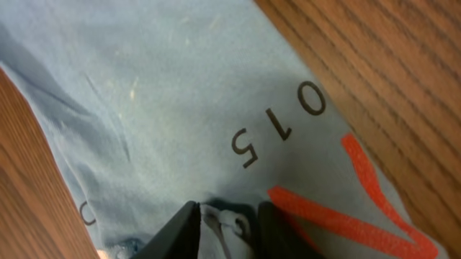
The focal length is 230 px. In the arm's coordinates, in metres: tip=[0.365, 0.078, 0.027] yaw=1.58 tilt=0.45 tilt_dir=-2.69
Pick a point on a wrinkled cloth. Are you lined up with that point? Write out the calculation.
Wrinkled cloth: pixel (159, 82)
Going straight down, the gripper lands at: (229, 210)
Gap right in the image ≈ -0.034 m
Gap up in the image ≈ 0.056 m
Image right, in the arm's axes = (cos(yaw), sin(yaw)) = (cos(1.58), sin(1.58)) = (-0.009, 1.000)
Image up, in the arm's axes = (-sin(yaw), cos(yaw)) = (-1.000, -0.009)
Move = gap right * image right + gap up * image up = -0.034 * (-0.009, 1.000) + 0.056 * (-1.000, -0.009) = (-0.056, -0.035) m
New position = tip + move = (0.365, 0.078) + (-0.056, -0.035) = (0.309, 0.043) m
Length of the move = sqrt((-0.056)^2 + (-0.035)^2) = 0.066 m
Lined up (within 0.02 m)? 0.066 >= 0.02, so no
